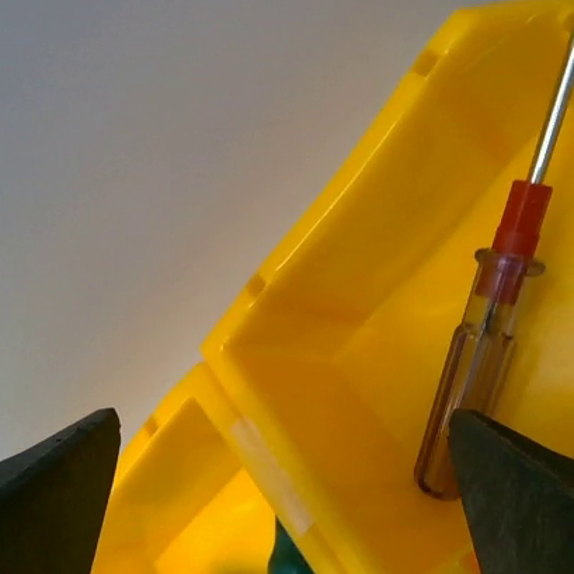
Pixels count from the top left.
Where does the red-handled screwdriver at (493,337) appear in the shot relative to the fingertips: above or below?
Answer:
Above.
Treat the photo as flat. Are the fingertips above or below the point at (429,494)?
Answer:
Above.
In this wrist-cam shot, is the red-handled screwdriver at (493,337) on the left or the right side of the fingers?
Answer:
Right.
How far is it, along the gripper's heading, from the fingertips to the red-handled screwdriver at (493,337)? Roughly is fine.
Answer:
5 cm.
